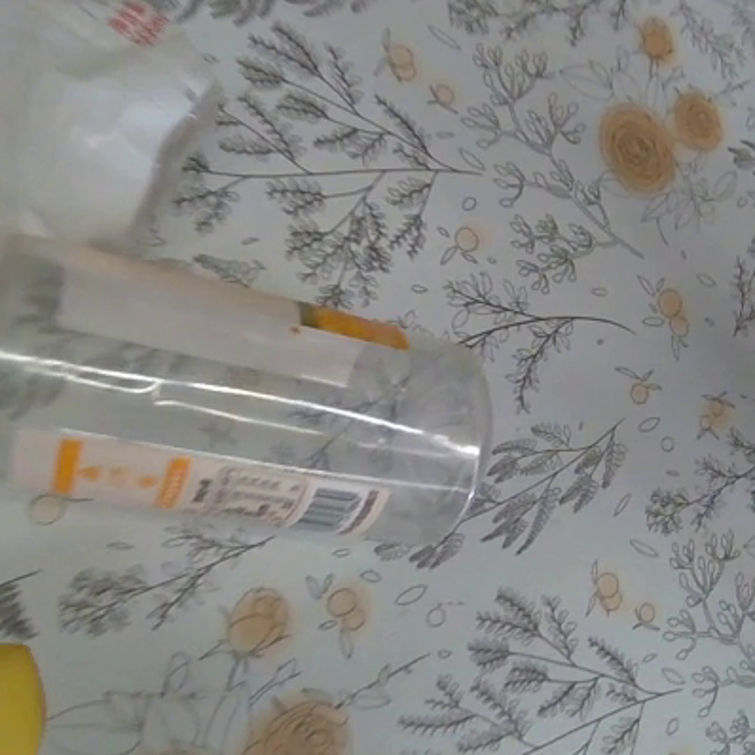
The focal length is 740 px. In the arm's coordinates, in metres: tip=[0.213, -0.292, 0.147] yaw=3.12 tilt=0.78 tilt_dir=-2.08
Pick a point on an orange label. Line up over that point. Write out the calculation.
Orange label: at (122, 475)
Spot straight below the gripper: (213, 618)
Offset right in the image ≈ -0.030 m
Offset up in the image ≈ 0.033 m
Image right, in the arm's axes = (cos(yaw), sin(yaw)) = (cos(3.12), sin(3.12)) = (-1.000, 0.022)
Image up, in the arm's axes = (-sin(yaw), cos(yaw)) = (-0.022, -1.000)
Move = offset right × image right + offset up × image up = -0.030 × (-1.000, 0.022) + 0.033 × (-0.022, -1.000) = (0.029, -0.034) m
Target = tip + move = (0.213, -0.292) + (0.029, -0.034) = (0.242, -0.326) m
Length of the move = √(0.029² + (-0.034)²) = 0.045 m
Lined up to begin with (within 0.02 m)? 0.045 ≥ 0.02, so no
